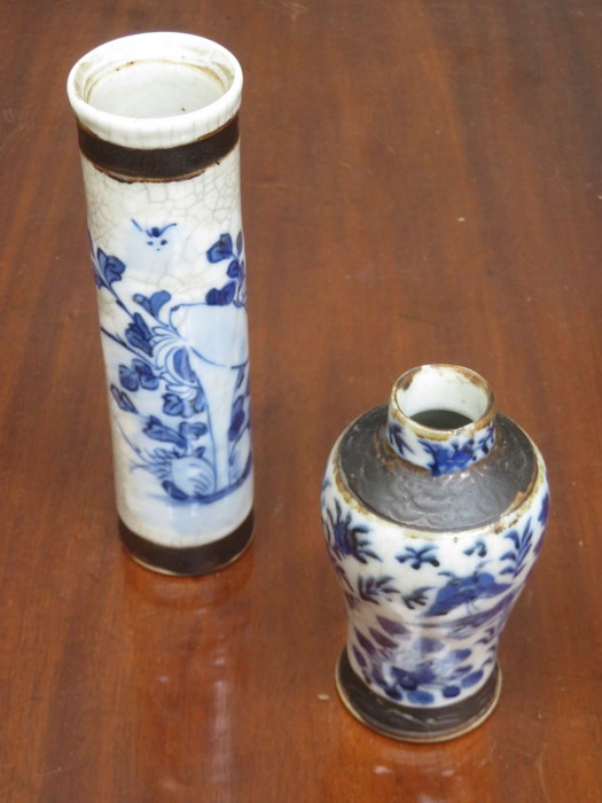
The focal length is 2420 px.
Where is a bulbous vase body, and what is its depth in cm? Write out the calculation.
Location: (431, 551)
Opposite edges: (414, 740), (445, 368)
Span in the image = sqrt((445 - 414)^2 + (740 - 368)^2) = 373 px
Actual span ≈ 12.1 cm
Depth = focal length * actual span / span in the image = 2420 * 12.1 / 373 = 78.5 cm
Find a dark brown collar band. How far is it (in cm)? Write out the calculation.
Location: (158, 156)
Opposite edges: (87, 158), (234, 146)
Span in the image = sqrt((234 - 87)^2 + (158 - 146)^2) = 147 px
Actual span ≈ 4.9 cm
Depth = focal length * actual span / span in the image = 2420 * 4.9 / 147 = 80.7 cm
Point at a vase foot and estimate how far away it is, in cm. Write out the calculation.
Location: (413, 715)
Opposite edges: (342, 700), (487, 716)
Span in the image = sqrt((487 - 342)^2 + (716 - 700)^2) = 146 px
Actual span ≈ 5.1 cm
Depth = focal length * actual span / span in the image = 2420 * 5.1 / 146 = 84.5 cm
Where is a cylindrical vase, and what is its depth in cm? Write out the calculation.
Location: (169, 294)
Opposite edges: (150, 37), (192, 574)
Span in the image = sqrt((192 - 150)^2 + (574 - 37)^2) = 539 px
Actual span ≈ 18.7 cm
Depth = focal length * actual span / span in the image = 2420 * 18.7 / 539 = 84.0 cm
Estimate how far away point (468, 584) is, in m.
0.778
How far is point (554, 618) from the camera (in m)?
0.865
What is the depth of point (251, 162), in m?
1.075
